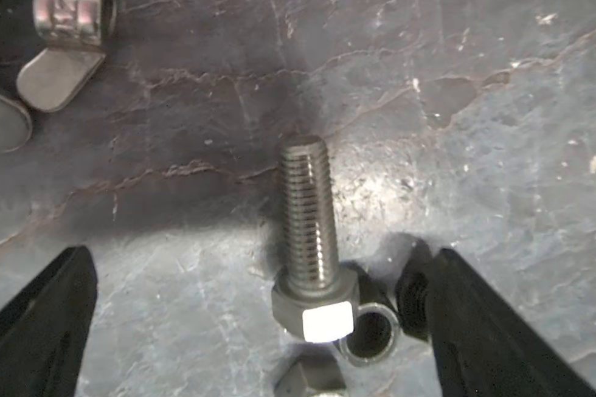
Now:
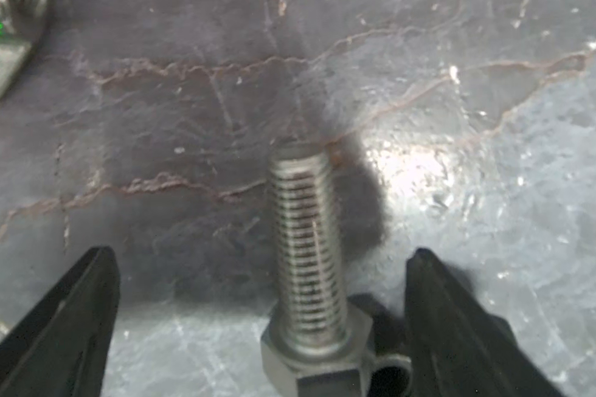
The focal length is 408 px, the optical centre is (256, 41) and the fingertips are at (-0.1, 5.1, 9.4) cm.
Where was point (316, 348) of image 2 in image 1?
[316, 291]
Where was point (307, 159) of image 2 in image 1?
[309, 145]
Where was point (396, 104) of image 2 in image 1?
[374, 107]
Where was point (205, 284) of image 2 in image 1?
[224, 252]
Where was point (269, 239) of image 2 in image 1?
[276, 213]
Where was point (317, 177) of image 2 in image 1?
[316, 159]
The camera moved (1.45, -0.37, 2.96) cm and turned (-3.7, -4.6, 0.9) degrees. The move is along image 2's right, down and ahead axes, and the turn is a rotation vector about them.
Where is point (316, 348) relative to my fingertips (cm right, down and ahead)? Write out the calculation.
In image 1: (316, 291)
Lens distortion: small
With the camera's turn undone = (316, 291) rotated by (3.7, 4.6, -0.9) degrees = (351, 258)
Disparity in y = 258 − 348 = -90 px
Pixels from centre = 258 − 41 = 217 px
Depth = (focal length × move down − pixels from centre × move ahead) ÷ disparity = (408 × (-0.37) − 217 × 2.96) ÷ (-90) = (-150.96 − 642.32) ÷ (-90) = -793.28 ÷ (-90) = 8.8 cm
Right of the camera ≈ 1.3 cm
Down from the camera ≈ 6.2 cm
Offset = (right, down, depth) − fingertips = (1.3, 6.2, 8.8) − (-0.1, 5.1, 9.4) = (1.4, 1.1, -0.6) cm
Is that point where the fingertips would close? yes
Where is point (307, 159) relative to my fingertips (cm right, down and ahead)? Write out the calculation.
In image 1: (309, 145)
Lens distortion: small
With the camera's turn undone = (309, 145) rotated by (3.7, 4.6, -0.9) degrees = (343, 117)
Disparity in y = 117 − 159 = -42 px
Pixels from centre = 117 − 41 = 76 px
Depth = (focal length × move down − pixels from centre × move ahead) ÷ disparity = (408 × (-0.37) − 76 × 2.96) ÷ (-42) = (-150.96 − 224.96) ÷ (-42) = -375.92 ÷ (-42) = 9.0 cm
Right of the camera ≈ 1.1 cm
Down from the camera ≈ 2.4 cm
Offset = (right, down, depth) − fingertips = (1.1, 2.4, 9.0) − (-0.1, 5.1, 9.4) = (1.2, -2.7, -0.4) cm
Is that point where the fingertips would close? no
